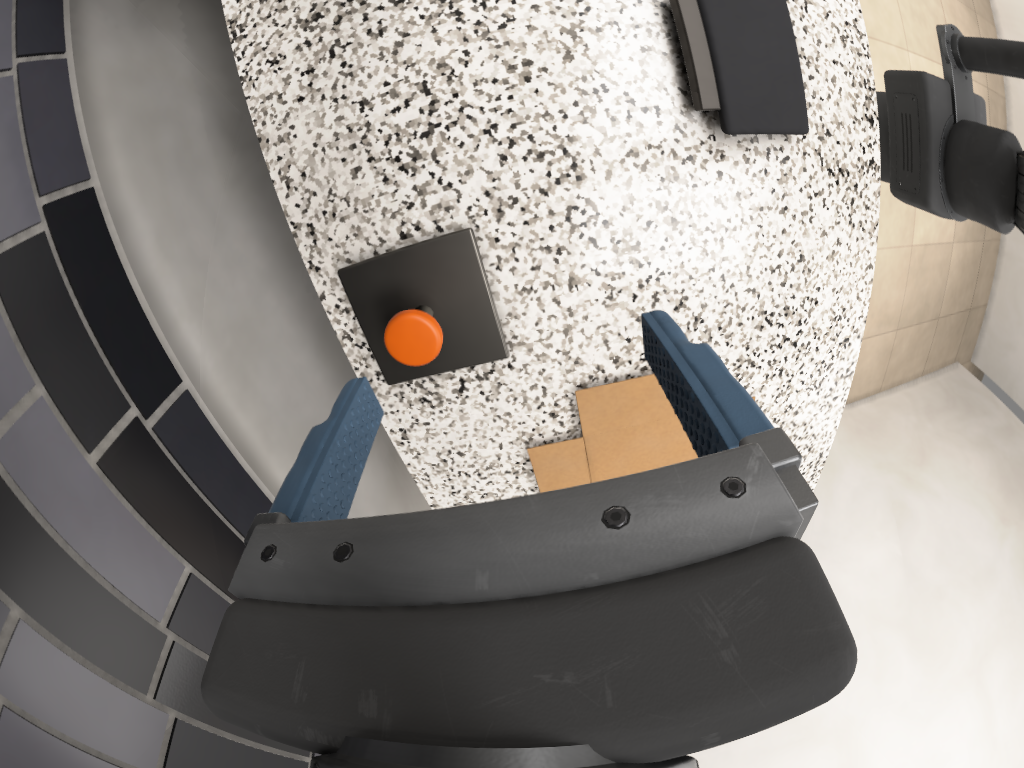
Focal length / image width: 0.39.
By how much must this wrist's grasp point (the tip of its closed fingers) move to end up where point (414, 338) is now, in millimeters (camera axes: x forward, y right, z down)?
(126, -67, -26)

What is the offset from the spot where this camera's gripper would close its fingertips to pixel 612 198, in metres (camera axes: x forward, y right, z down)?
(0.125, 0.082, -0.137)

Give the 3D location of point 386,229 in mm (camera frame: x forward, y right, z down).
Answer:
(289, -100, -123)

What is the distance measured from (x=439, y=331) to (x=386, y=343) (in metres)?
0.041

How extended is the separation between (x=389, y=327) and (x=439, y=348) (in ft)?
0.131

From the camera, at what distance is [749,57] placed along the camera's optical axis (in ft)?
0.611

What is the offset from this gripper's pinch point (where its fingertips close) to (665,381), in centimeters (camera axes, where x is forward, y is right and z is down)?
(-2.7, 5.5, 0.6)

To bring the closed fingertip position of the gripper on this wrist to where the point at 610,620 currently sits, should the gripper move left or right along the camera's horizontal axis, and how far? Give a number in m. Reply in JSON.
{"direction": "right", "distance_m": 0.017}

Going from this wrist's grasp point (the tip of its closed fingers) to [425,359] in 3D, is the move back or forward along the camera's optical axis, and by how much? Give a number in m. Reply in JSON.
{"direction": "forward", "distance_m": 0.136}

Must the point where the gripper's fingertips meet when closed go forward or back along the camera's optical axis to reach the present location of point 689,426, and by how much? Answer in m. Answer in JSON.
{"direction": "back", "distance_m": 0.047}

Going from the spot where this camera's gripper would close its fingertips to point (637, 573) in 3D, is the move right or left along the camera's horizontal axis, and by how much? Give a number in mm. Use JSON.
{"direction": "right", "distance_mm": 22}

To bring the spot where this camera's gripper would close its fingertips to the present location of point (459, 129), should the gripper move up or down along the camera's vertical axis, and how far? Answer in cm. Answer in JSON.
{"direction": "up", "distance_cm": 17.9}

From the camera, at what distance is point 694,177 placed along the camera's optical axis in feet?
0.873

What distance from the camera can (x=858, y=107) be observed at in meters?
0.205

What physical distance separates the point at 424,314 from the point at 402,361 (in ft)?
0.135

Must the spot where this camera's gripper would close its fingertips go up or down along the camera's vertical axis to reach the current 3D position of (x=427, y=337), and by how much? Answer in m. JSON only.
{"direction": "up", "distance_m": 0.026}

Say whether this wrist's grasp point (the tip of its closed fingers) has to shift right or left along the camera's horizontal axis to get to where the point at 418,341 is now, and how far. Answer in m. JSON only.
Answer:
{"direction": "left", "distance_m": 0.064}

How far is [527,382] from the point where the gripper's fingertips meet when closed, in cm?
22.0

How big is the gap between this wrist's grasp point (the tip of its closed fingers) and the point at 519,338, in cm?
19.6

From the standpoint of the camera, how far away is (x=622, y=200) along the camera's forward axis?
0.918 ft
